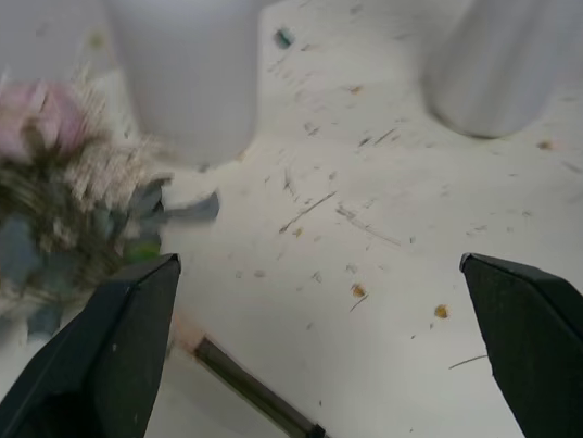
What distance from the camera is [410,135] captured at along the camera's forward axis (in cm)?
31.2

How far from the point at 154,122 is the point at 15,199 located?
0.264 ft

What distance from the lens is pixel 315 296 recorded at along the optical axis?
23.2 cm

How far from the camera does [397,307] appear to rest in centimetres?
23.1

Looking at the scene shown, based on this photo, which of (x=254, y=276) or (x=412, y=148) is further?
(x=412, y=148)

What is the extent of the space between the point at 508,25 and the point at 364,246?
14.9cm

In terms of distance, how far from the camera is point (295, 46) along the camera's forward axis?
36.8 centimetres

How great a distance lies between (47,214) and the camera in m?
0.20

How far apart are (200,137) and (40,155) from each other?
0.09 m

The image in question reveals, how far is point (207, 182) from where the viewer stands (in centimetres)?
27.4

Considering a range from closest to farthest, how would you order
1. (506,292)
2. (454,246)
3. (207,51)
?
(506,292) < (207,51) < (454,246)

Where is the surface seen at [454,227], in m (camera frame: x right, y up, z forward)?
(0.100, -0.006, 0.265)

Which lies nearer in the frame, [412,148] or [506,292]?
[506,292]

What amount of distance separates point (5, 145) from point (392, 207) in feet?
0.69

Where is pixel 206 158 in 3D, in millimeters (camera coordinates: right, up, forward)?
(-52, 37, 265)

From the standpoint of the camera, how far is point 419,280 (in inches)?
9.52

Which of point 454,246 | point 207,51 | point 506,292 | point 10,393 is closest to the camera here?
point 10,393

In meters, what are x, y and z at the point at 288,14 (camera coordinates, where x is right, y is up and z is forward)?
(-0.003, 0.187, 0.397)

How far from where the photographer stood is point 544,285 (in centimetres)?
7.7

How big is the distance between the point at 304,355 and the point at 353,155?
0.14 m

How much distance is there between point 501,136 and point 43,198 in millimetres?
293

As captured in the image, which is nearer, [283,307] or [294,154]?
[283,307]

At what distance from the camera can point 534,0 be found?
0.23 m
